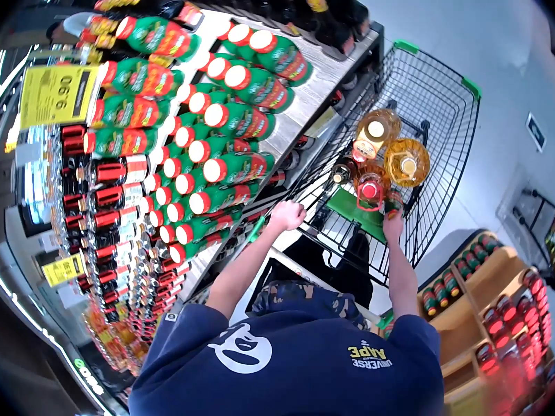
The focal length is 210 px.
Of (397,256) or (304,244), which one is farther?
(304,244)

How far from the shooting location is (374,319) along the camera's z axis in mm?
540

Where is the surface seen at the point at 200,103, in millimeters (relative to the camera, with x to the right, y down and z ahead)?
(-182, -245, 436)

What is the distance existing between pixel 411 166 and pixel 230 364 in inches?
25.62

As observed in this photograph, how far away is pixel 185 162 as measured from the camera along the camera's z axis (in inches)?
21.78

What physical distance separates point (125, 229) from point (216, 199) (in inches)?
18.98

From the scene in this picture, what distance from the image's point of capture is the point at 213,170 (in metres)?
0.46

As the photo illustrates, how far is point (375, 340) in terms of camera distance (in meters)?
0.29

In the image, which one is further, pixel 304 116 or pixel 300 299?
pixel 304 116

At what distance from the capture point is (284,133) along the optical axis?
2.018 feet

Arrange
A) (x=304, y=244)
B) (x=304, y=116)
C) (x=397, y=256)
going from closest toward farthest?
1. (x=397, y=256)
2. (x=304, y=116)
3. (x=304, y=244)

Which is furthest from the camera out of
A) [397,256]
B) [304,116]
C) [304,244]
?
[304,244]

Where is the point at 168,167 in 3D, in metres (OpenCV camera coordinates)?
(-0.302, -0.112, 0.527)

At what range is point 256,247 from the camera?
0.52 m

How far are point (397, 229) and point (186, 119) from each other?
750 mm

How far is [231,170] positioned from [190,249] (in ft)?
1.05

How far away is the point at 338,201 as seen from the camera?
76.5 centimetres

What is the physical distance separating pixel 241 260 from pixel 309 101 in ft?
1.54

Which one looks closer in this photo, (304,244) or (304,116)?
(304,116)

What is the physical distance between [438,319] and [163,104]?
1.77 m

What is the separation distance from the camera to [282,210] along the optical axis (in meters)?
0.62

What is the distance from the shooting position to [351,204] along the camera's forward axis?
77.1 cm

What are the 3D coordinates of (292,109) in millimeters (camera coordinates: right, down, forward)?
(44, -291, 587)
